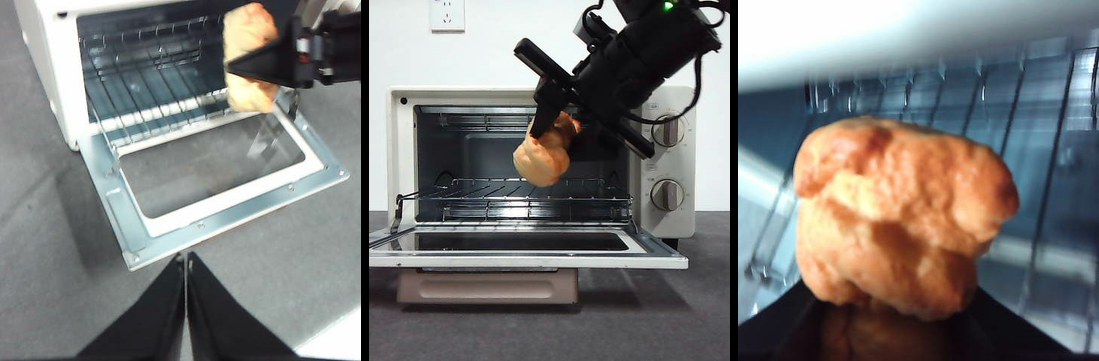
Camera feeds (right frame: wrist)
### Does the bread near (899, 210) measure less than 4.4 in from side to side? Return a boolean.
true

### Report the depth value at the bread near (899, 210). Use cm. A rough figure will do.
Close to 7 cm.

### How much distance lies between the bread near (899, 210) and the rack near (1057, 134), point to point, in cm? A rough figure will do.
The distance is about 17 cm.

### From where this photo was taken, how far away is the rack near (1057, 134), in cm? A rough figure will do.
Around 20 cm.

